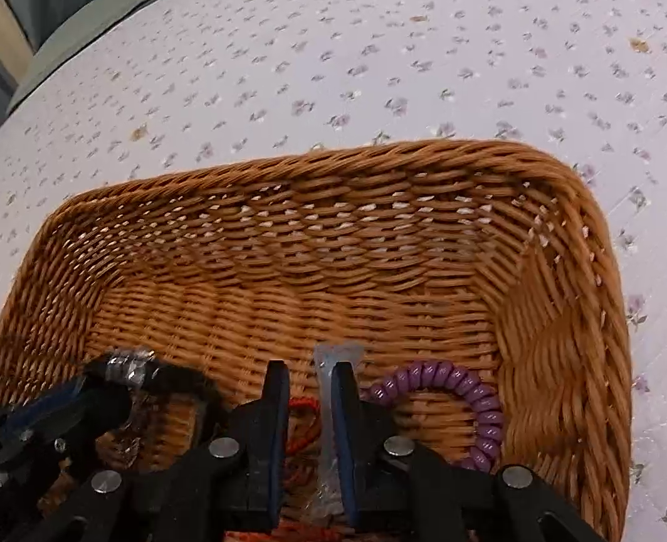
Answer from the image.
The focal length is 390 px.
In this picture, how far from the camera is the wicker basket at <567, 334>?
100 mm

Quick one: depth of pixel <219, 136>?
274 mm

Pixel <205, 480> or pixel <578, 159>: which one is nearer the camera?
pixel <205, 480>

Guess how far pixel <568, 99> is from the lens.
209 mm

